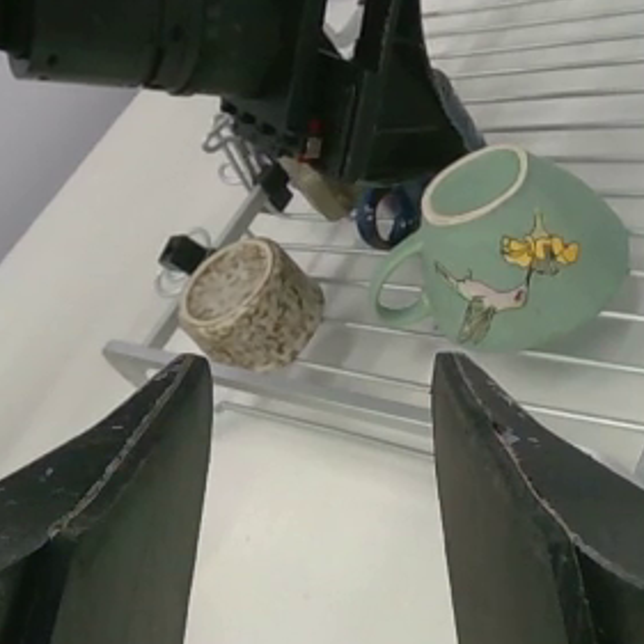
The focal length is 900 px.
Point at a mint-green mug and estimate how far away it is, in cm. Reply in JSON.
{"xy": [519, 244], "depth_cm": 36.5}
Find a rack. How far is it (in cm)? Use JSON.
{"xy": [622, 46], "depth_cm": 56.4}
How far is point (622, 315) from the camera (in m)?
0.421
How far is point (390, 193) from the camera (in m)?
0.453
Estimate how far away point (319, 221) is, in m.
0.614
